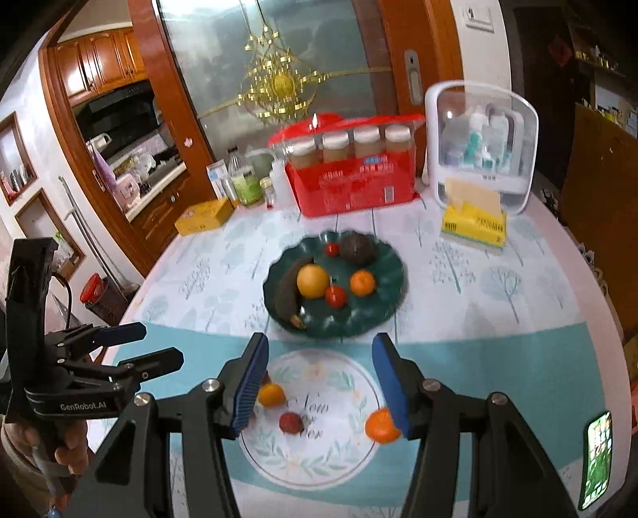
Let me know the depth of pixel x=205, y=307. Roughly is fine.
Answer: 46 centimeters
What distance separates pixel x=303, y=165 from the camera? Roughly is fine.
Answer: 46 centimeters
How far is pixel x=340, y=330 from where the picture was taken? Roughly is fine.
Answer: 34 centimeters
